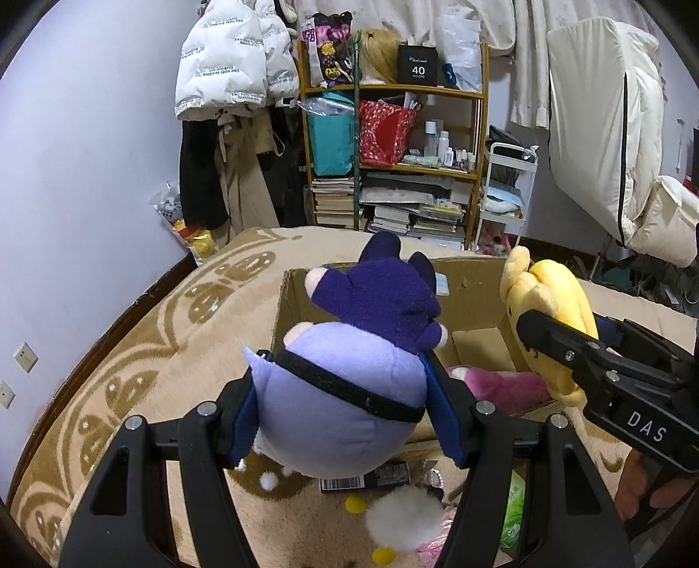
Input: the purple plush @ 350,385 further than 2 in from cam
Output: yes
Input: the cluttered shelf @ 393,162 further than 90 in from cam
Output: no
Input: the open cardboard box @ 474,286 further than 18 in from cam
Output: no
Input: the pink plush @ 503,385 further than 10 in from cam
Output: no
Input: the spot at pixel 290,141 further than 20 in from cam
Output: yes
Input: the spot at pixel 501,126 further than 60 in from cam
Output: no
